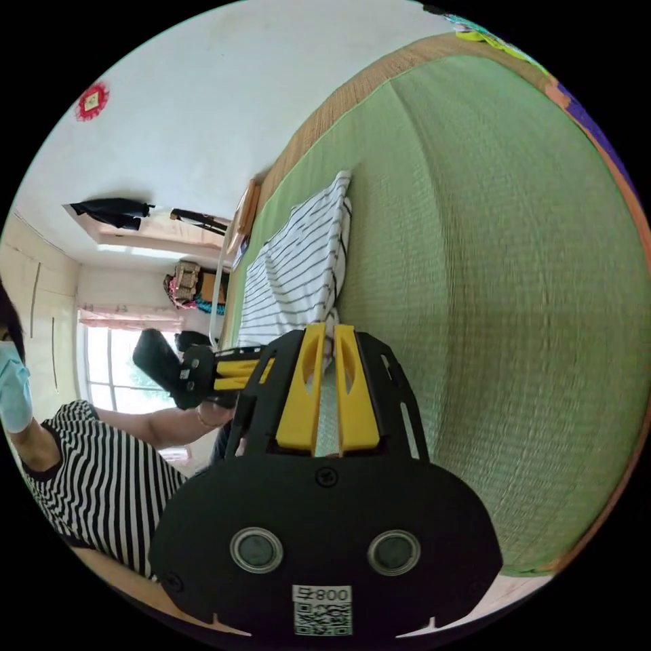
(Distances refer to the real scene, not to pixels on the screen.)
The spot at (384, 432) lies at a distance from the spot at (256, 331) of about 53.4 centimeters.
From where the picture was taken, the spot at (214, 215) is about 122.6 centimeters away.
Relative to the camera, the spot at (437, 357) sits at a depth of 14.6 centimeters.
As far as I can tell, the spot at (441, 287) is 14.8 centimeters from the camera.
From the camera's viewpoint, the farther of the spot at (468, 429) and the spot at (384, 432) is the spot at (468, 429).
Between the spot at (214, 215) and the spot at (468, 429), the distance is 183.6 centimeters.
